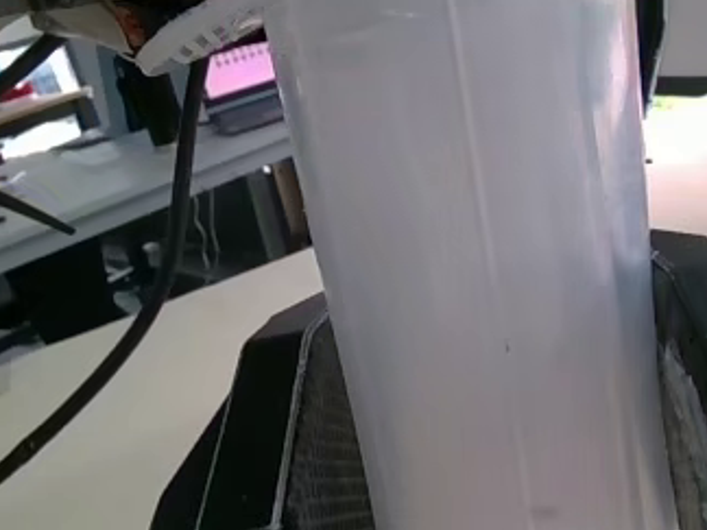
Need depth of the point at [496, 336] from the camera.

75 millimetres or so.

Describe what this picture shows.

A large translucent whitish plastic object fills much of the view in front of a black object on a pale surface, with a black cable at left and a blurry white desk behind.

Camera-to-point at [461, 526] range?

82 millimetres.

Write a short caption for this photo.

Translucent plastic close-up in a workspace

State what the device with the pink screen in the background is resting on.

a white desk or counter

